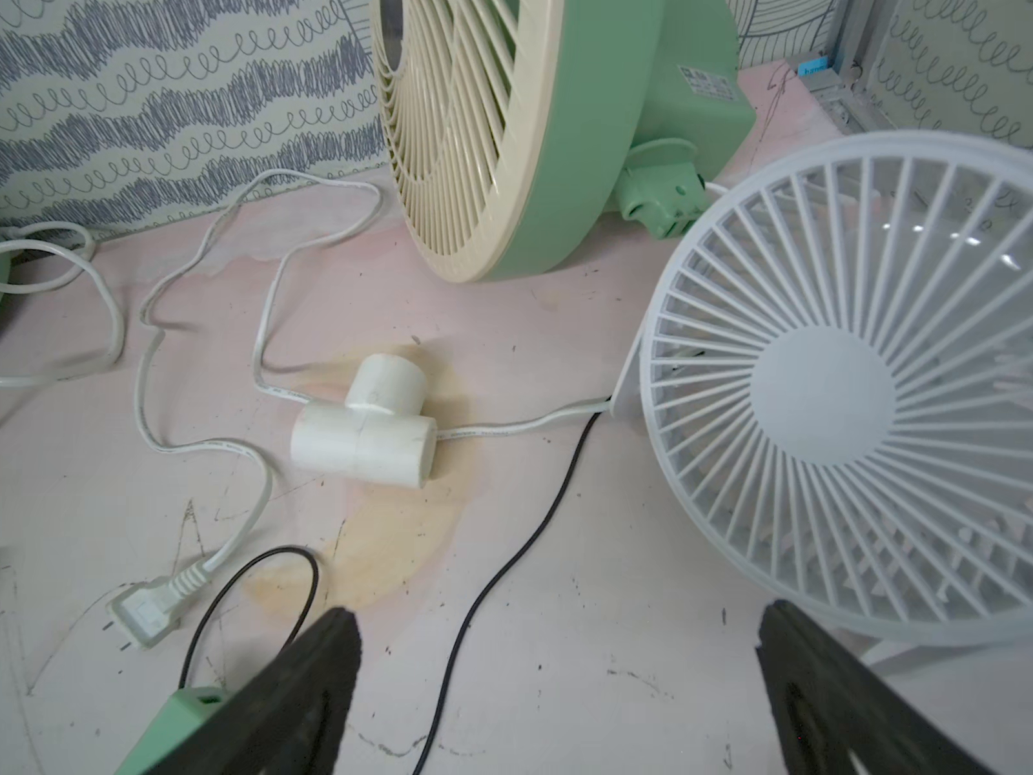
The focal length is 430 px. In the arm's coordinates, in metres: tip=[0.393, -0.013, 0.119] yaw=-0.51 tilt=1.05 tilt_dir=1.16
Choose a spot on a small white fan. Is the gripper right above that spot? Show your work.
Small white fan: at (911, 382)
Spot straight below the gripper: (596, 657)
Error right in the picture ≈ 0.087 m
Error up in the picture ≈ 0.049 m
Picture right, in the arm's axes = (cos(yaw), sin(yaw)) = (cos(-0.51), sin(-0.51)) = (0.873, -0.488)
Picture up, in the arm's axes = (-sin(yaw), cos(yaw)) = (0.488, 0.873)
Move = error right × picture right + error up × picture up = 0.087 × (0.873, -0.488) + 0.049 × (0.488, 0.873) = (0.100, 0.000) m
Target = tip + move = (0.393, -0.013) + (0.100, 0.000) = (0.493, -0.013) m
Distance to move = √(0.100² + 0.000²) = 0.100 m
Lined up (within 0.02 m)? 0.100 ≥ 0.02, so no
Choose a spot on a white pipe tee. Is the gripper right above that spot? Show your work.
White pipe tee: at (370, 430)
Spot straight below the gripper: (596, 657)
Error right in the picture ≈ -0.096 m
Error up in the picture ≈ 0.082 m
Picture right, in the arm's axes = (cos(yaw), sin(yaw)) = (cos(-0.51), sin(-0.51)) = (0.873, -0.488)
Picture up, in the arm's axes = (-sin(yaw), cos(yaw)) = (0.488, 0.873)
Move = error right × picture right + error up × picture up = -0.096 × (0.873, -0.488) + 0.082 × (0.488, 0.873) = (-0.044, 0.118) m
Target = tip + move = (0.393, -0.013) + (-0.044, 0.118) = (0.349, 0.105) m
Distance to move = √((-0.044)² + 0.118²) = 0.126 m
Lined up (within 0.02 m)? 0.126 ≥ 0.02, so no
